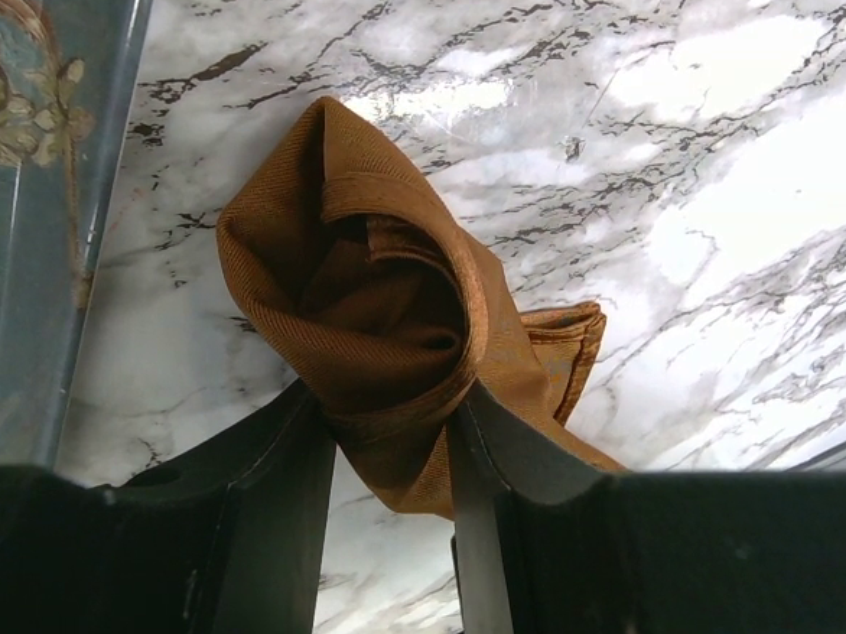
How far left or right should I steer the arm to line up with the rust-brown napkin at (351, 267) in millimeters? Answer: Left: 7 mm.
